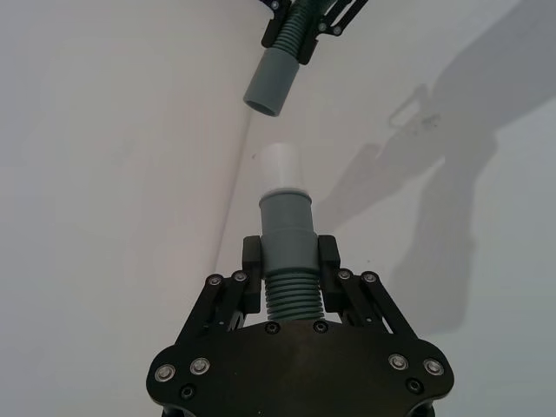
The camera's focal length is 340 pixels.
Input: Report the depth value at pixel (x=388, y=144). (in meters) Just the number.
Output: 0.377
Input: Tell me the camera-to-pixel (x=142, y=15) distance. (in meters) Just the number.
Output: 0.546
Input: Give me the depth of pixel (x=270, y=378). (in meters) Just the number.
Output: 0.098
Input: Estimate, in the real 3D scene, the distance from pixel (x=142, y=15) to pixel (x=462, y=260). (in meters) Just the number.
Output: 0.581
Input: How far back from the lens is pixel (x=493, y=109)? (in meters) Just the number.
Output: 0.316
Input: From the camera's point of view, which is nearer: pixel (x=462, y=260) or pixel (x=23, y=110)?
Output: pixel (x=462, y=260)
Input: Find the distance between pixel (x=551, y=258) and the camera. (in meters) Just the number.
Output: 0.213
